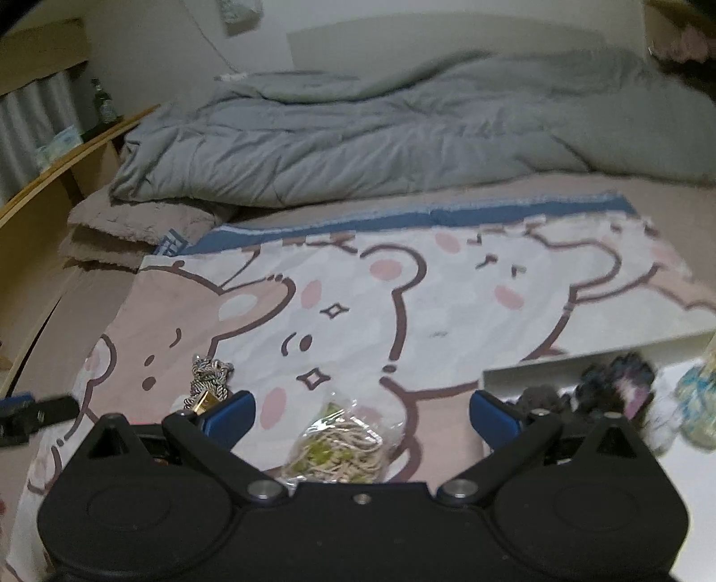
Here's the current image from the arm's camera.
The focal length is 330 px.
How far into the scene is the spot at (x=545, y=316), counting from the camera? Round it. Approx. 0.35 m
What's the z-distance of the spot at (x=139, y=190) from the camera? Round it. Approx. 0.57 m
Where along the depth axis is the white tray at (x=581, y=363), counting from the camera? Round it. Approx. 0.26 m
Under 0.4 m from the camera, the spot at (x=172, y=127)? No
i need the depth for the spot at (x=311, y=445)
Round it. Approx. 0.25 m
